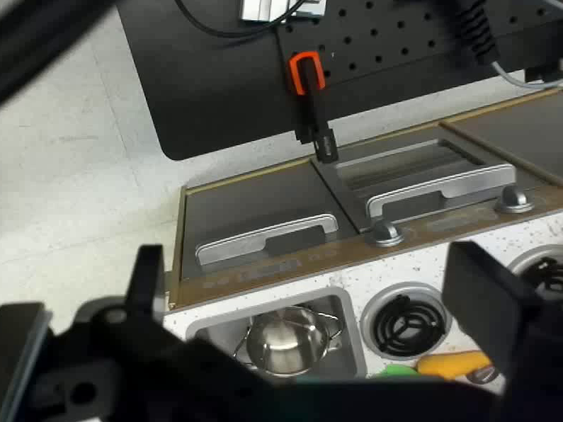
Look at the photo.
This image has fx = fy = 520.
The scene depth at the surface at (464, 168) is 103.6 cm.
Looking at the surface at (340, 416) and the surface at (110, 311), the camera sits closer to the surface at (340, 416).
The distance separating the surface at (340, 416) and the surface at (110, 311) is roughly 5.5 cm.
The camera is separated from the surface at (161, 92) by 53.3 cm.
The range from the camera to the surface at (88, 149) is 142.4 cm.
The picture puts the surface at (25, 378) at a depth of 8.9 cm.
